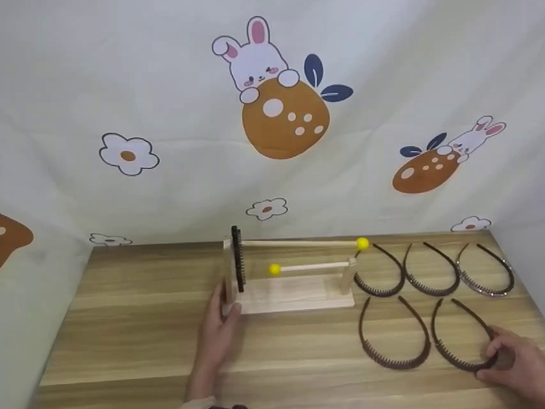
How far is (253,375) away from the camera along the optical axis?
0.611m

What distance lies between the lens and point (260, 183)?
61.5 centimetres

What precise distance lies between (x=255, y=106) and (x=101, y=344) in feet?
1.776

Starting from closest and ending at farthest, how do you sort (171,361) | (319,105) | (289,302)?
1. (319,105)
2. (171,361)
3. (289,302)

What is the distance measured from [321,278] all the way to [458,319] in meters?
0.296

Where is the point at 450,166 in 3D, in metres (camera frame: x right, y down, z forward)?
(0.348, -0.074, 0.637)

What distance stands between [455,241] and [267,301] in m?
0.501

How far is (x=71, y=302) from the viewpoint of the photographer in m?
0.715

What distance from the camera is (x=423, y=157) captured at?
0.612m

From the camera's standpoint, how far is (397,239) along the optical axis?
827 mm

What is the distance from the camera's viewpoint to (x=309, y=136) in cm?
50.1

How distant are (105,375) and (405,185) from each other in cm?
67.4

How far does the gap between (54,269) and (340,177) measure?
59.6cm

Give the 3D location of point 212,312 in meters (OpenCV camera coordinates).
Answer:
(-0.112, 0.204, 0.634)

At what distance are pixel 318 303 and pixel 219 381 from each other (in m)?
0.243

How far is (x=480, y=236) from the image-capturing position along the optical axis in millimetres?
834

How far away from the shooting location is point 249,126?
0.510 meters

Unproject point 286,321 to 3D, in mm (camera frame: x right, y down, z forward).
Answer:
(30, 240, 682)

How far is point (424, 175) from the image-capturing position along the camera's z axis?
0.651m

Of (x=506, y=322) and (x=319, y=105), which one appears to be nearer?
(x=319, y=105)

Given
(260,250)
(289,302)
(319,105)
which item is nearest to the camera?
(319,105)

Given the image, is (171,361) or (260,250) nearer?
(171,361)
